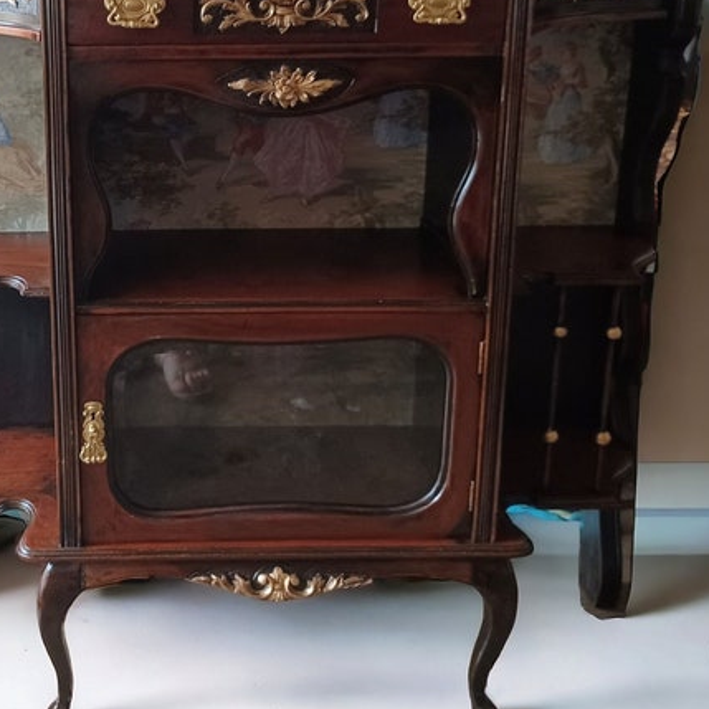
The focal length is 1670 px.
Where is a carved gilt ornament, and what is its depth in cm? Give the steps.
Location: (280, 584)
Edges: (190, 579), (371, 582)
Size in pixels = √((371 − 190)² + (582 − 579)²) = 181 px
True size ≈ 24.0 cm
Depth = focal length × true size / size in pixels = 1670 × 24.0 / 181 = 221.4 cm
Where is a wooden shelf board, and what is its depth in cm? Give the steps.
Location: (278, 270)
Edges: (99, 270), (460, 273)
Size in pixels = √((460 − 99)² + (273 − 270)²) = 361 px
True size ≈ 48.9 cm
Depth = focal length × true size / size in pixels = 1670 × 48.9 / 361 = 226.2 cm
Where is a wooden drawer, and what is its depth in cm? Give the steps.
Location: (288, 5)
Edges: (66, 5), (506, 5)
Size in pixels = 506 − 66 = 440 px
True size ≈ 53.5 cm
Depth = focal length × true size / size in pixels = 1670 × 53.5 / 440 = 203.1 cm
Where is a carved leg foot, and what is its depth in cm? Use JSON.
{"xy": [53, 633], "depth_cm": 222.7}
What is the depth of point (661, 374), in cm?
268.1
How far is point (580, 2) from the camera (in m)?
2.227
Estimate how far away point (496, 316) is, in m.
2.143
